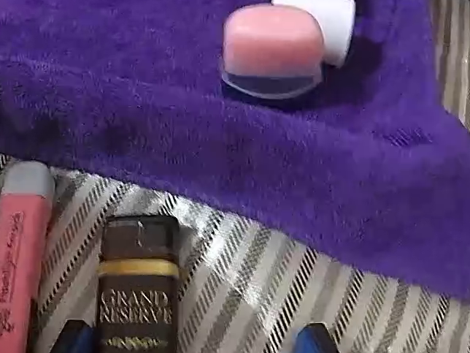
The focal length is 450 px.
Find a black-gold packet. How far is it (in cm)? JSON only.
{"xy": [136, 338], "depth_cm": 11.4}
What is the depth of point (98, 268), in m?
0.125
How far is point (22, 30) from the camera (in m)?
0.185
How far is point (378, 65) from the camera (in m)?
0.173
